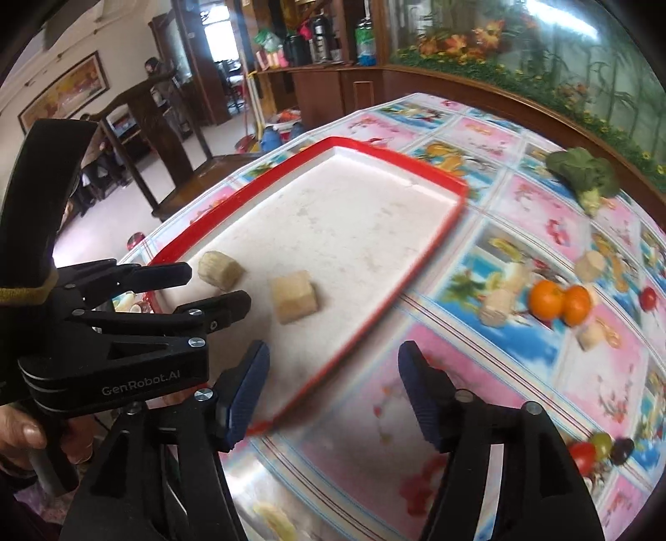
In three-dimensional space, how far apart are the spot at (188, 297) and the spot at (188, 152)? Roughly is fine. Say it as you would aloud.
Three hundred six centimetres
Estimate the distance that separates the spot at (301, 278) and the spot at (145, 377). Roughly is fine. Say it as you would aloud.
Twelve centimetres
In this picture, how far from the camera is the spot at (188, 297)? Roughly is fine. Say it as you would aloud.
Twenty-one centimetres
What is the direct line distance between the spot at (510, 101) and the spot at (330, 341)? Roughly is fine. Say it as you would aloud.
One hundred twenty-four centimetres
